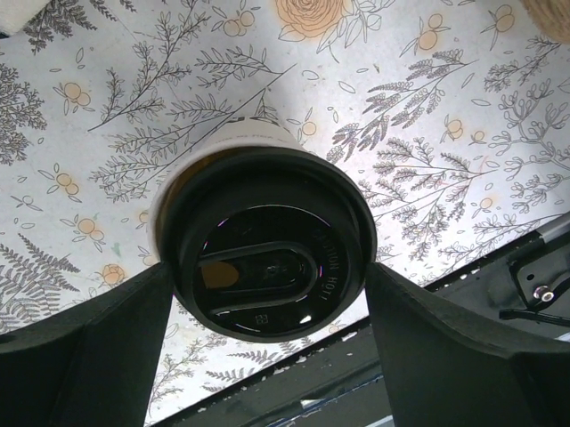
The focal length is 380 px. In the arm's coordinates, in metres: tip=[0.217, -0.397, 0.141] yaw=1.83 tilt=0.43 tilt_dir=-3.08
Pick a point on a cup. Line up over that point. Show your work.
Cup: at (263, 236)
Going straight down, the gripper lands at: (271, 265)
Offset right in the image ≈ -0.003 m
Offset up in the image ≈ 0.014 m
Image right, in the arm's axes = (cos(yaw), sin(yaw)) = (cos(1.83), sin(1.83)) = (-0.256, 0.967)
Image up, in the arm's axes = (-sin(yaw), cos(yaw)) = (-0.967, -0.256)
Move = offset right × image right + offset up × image up = -0.003 × (-0.256, 0.967) + 0.014 × (-0.967, -0.256) = (-0.013, -0.006) m
Target = tip + move = (0.217, -0.397) + (-0.013, -0.006) = (0.204, -0.403) m
Length of the move = √((-0.013)² + (-0.006)²) = 0.014 m
Lined up before the move (within 0.02 m)? 0.014 < 0.02, so yes
